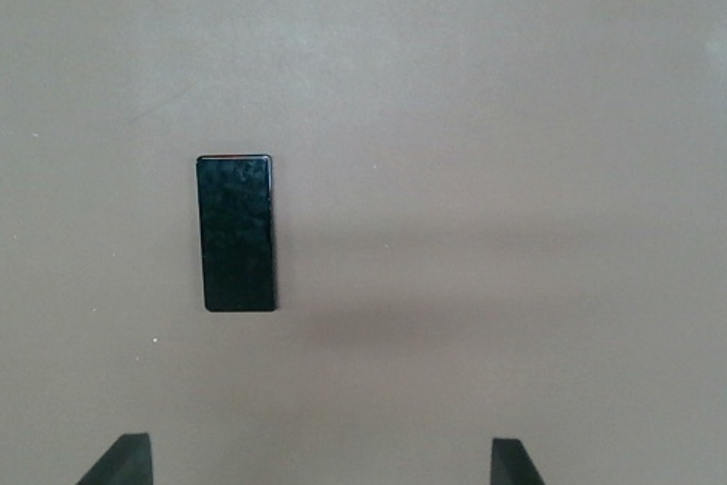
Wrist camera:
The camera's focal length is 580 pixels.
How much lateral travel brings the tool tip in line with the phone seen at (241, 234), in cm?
11 cm to the left
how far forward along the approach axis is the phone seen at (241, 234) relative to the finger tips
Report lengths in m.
Roughly 0.42 m
